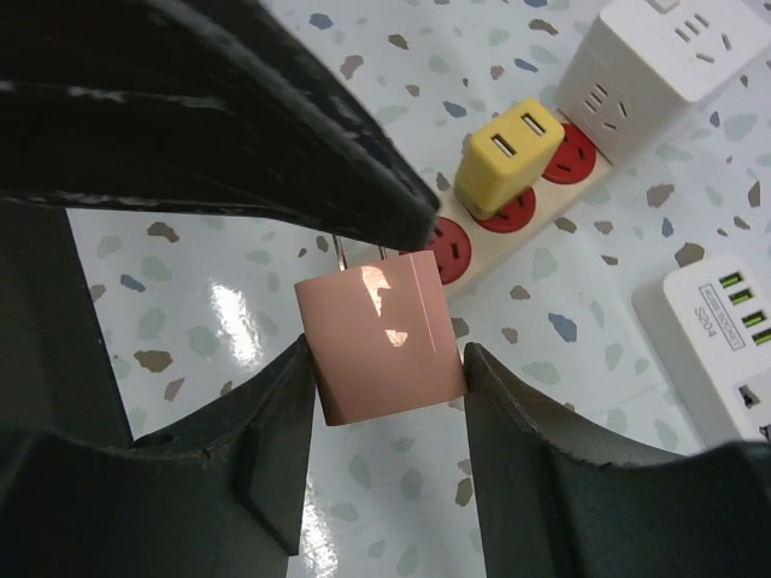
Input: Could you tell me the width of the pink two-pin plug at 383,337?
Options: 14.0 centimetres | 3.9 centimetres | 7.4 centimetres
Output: 3.9 centimetres
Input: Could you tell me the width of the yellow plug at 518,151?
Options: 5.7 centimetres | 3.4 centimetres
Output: 5.7 centimetres
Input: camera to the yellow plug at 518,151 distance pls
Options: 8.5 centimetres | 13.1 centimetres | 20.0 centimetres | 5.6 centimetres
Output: 20.0 centimetres
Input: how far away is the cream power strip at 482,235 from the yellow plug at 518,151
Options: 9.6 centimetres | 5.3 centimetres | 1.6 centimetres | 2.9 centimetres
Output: 5.3 centimetres
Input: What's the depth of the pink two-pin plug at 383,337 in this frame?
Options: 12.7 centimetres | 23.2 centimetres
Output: 12.7 centimetres
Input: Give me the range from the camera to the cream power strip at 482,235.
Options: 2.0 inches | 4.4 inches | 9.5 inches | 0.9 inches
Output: 9.5 inches
